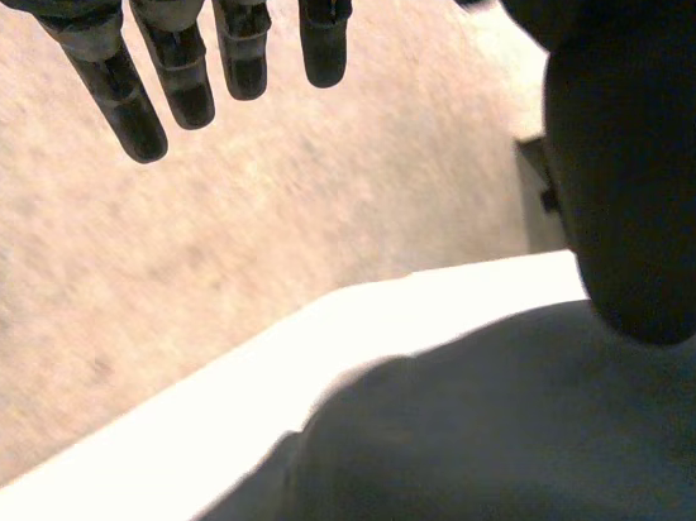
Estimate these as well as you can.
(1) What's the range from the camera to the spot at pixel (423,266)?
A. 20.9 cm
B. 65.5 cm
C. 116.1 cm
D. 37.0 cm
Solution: C. 116.1 cm
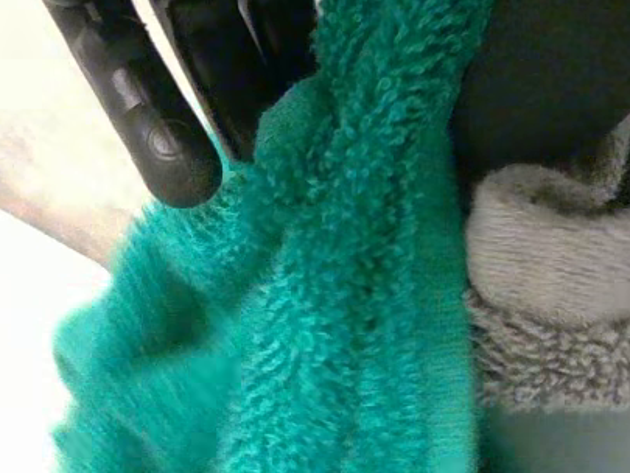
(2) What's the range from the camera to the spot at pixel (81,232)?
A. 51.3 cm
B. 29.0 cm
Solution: A. 51.3 cm
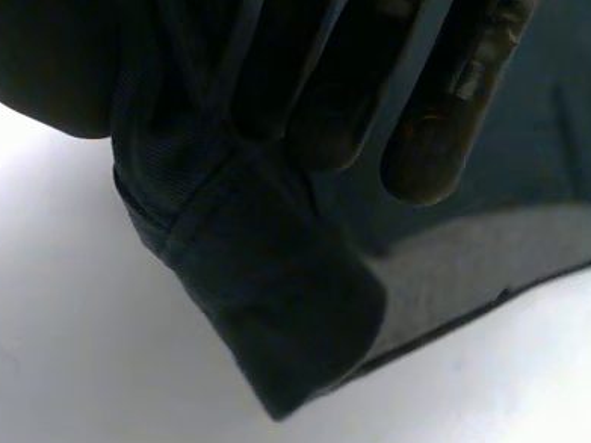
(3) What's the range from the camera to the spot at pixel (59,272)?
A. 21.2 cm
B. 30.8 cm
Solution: B. 30.8 cm
